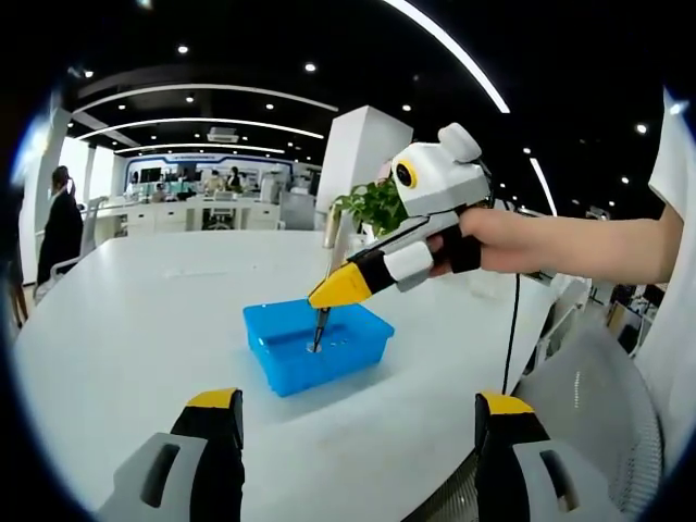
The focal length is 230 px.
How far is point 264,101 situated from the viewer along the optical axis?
2642mm

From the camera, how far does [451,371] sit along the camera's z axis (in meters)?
0.31

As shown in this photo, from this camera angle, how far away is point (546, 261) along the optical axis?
0.16 metres

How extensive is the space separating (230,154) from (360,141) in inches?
141.80

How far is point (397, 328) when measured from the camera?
41.2cm

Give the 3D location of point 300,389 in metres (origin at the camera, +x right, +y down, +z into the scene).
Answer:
(-0.068, 0.118, 0.230)

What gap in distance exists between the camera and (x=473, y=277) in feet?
2.23

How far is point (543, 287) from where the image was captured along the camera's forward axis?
110.6cm

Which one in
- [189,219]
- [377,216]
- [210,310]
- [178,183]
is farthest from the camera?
[178,183]

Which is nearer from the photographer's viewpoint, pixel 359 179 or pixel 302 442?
pixel 302 442

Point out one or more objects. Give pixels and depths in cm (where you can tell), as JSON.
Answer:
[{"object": "tweezers", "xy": [321, 327], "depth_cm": 19.2}, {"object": "blue container", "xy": [277, 369], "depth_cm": 20.0}, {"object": "white table", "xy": [132, 315]}]

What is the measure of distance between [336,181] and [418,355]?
311.5 cm

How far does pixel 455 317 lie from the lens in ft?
1.65

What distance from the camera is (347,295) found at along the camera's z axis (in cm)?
17.4

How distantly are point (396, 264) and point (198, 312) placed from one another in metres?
0.35

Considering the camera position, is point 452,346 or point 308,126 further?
point 308,126

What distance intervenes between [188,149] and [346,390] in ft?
19.97

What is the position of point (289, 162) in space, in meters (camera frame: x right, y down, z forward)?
(-1.664, -2.803, 4.601)
